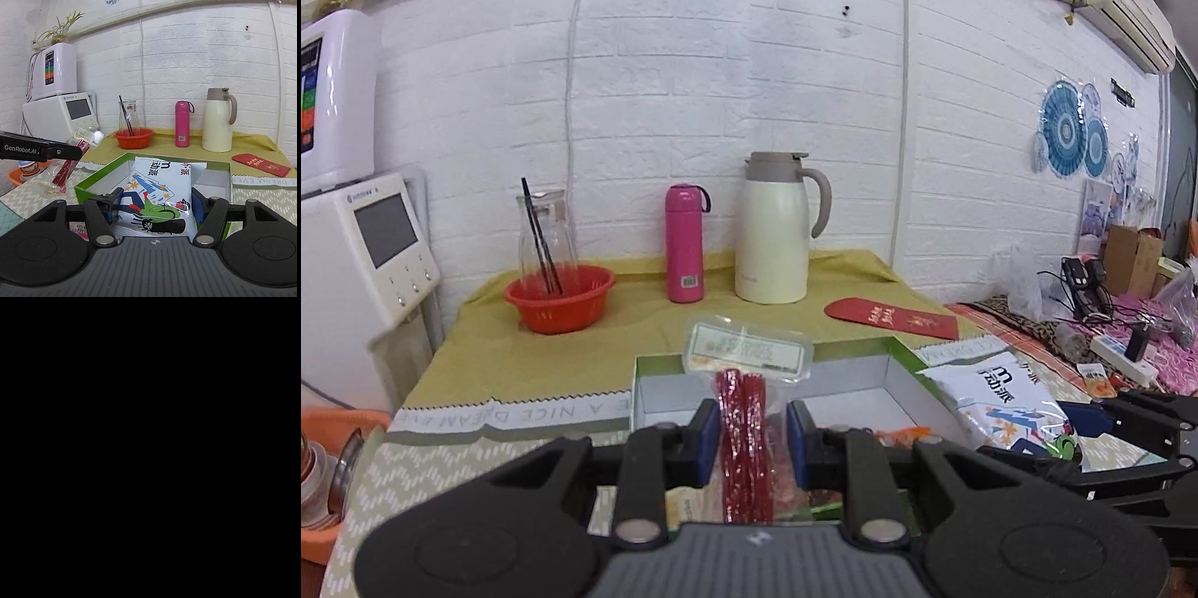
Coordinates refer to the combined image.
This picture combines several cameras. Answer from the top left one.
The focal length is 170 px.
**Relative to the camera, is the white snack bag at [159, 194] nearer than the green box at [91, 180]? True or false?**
True

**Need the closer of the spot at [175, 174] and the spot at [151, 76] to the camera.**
spot at [175, 174]

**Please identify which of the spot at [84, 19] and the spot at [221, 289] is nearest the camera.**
spot at [221, 289]

